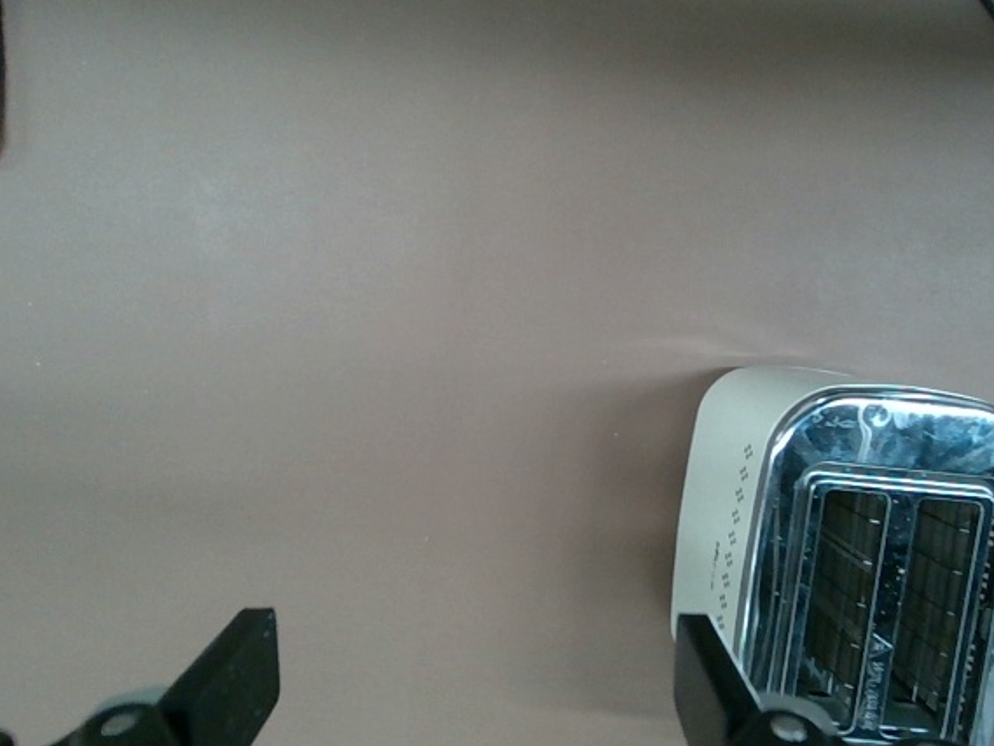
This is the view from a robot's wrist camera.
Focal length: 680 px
Query: How much approach distance remains between the fingertips and the toaster at <855, 523>?
Result: 21.8 cm
Query: Need the left-right offset of the toaster at <855, 523> wrt the fingertips.
Result: 20.2 cm right
